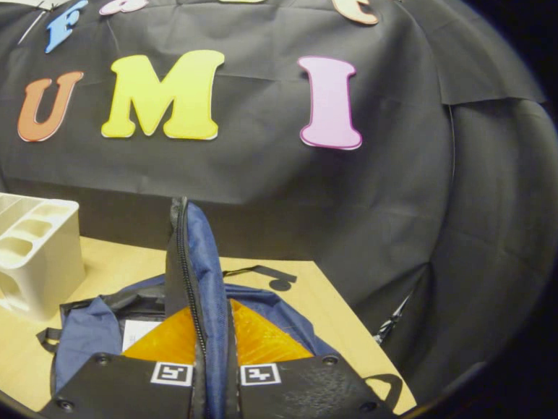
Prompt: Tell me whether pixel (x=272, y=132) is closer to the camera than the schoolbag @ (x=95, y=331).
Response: no

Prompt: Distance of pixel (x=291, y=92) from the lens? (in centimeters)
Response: ~53.3 centimetres

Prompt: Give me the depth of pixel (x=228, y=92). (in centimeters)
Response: ~53.0 centimetres

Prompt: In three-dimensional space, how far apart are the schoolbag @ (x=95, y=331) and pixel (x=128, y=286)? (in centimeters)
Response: ~16.2 centimetres

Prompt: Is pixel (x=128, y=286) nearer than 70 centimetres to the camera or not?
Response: yes

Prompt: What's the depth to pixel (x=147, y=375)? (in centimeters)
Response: ~5.4 centimetres

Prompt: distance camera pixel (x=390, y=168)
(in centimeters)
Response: ~60.7 centimetres

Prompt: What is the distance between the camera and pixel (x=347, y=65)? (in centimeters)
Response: ~50.8 centimetres

